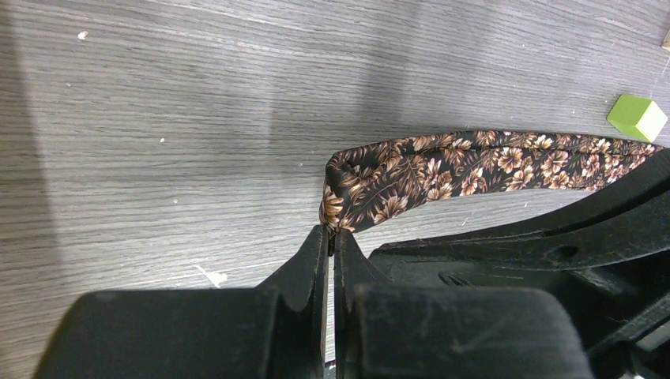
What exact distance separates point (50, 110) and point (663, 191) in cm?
21.1

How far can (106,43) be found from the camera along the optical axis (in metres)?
0.124

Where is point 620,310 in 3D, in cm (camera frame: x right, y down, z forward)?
(8.6, 3.6, 10.1)

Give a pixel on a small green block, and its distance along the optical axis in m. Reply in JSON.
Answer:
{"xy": [638, 117], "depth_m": 0.291}

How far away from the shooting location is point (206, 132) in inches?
6.07

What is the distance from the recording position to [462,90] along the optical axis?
0.215m

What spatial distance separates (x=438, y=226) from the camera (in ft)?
0.861

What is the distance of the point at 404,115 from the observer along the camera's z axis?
0.663 ft

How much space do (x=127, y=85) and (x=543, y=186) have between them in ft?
0.957

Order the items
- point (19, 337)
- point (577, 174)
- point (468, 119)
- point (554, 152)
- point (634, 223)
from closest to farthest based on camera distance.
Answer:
1. point (634, 223)
2. point (19, 337)
3. point (468, 119)
4. point (554, 152)
5. point (577, 174)

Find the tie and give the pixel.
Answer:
(474,162)

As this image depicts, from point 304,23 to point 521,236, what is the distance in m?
0.128

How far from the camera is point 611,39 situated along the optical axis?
0.863ft

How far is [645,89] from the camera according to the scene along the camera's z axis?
1.052 feet

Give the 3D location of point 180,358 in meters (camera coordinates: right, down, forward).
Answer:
(-0.014, 0.015, 0.030)

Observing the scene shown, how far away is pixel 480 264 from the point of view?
12.8 cm

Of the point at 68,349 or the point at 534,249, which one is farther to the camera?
the point at 534,249

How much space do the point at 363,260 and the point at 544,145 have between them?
0.226 m
